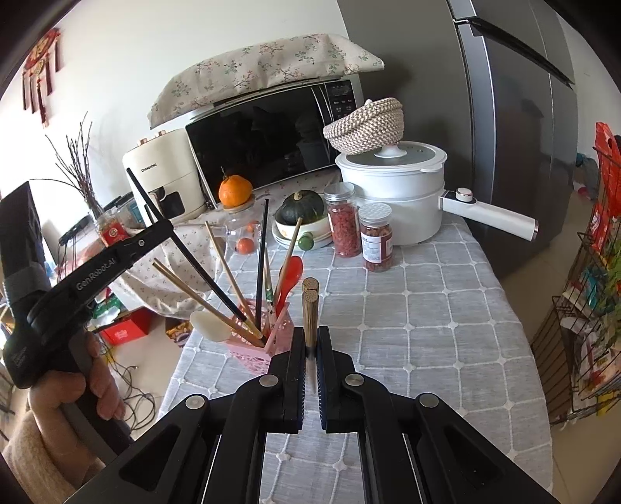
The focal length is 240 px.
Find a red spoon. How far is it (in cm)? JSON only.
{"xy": [287, 284], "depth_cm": 28.7}
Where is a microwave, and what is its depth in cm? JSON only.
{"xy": [266, 135], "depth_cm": 52.5}
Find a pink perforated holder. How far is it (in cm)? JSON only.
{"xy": [255, 359], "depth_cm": 28.6}
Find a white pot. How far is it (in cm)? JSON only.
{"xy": [404, 175], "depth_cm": 36.0}
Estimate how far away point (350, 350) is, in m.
0.335
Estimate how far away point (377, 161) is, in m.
0.410
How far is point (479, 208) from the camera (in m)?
0.350
